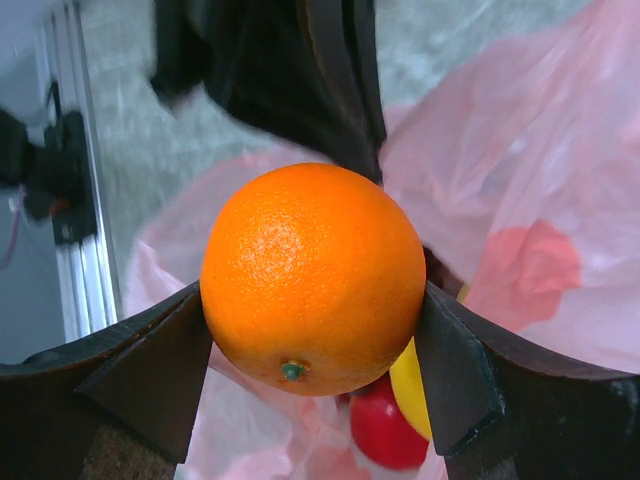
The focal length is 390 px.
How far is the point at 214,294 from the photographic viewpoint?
11.3 cm

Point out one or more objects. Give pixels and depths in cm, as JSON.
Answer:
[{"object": "red fruit", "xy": [385, 431], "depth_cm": 26.9}]

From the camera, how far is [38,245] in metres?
0.552

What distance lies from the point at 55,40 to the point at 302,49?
0.676 m

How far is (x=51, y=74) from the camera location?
1.962 feet

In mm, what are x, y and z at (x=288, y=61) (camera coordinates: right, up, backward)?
(-14, 65, -144)

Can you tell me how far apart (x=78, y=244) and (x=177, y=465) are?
1.665 ft

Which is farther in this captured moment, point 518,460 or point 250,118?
point 250,118

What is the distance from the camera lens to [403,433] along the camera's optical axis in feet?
0.868

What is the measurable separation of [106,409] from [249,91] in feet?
0.418

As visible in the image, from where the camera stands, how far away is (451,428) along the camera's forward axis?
0.325 ft

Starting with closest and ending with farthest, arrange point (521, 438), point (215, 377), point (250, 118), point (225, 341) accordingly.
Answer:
point (521, 438) < point (225, 341) < point (250, 118) < point (215, 377)

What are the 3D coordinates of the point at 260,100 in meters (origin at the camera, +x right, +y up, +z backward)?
(-0.028, 0.058, -0.165)

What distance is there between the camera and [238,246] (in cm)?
10.9

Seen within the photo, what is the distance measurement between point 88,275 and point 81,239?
51mm

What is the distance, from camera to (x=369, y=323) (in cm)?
10.9

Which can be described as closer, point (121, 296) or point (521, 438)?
point (521, 438)

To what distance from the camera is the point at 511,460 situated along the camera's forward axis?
7.0 cm
